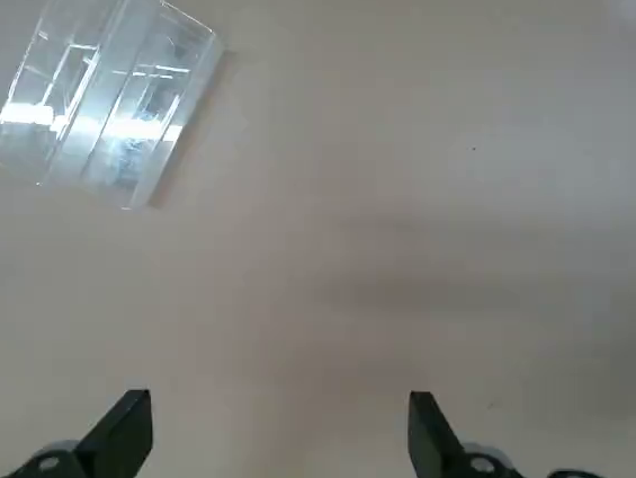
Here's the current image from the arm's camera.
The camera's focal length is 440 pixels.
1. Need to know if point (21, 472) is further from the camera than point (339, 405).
no
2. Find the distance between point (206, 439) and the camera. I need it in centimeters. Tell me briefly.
Roughly 65.1 centimeters.
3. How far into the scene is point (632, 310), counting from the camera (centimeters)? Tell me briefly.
Roughly 67.5 centimeters.
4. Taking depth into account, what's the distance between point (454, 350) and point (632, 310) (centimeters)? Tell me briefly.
Just about 28.3 centimeters.
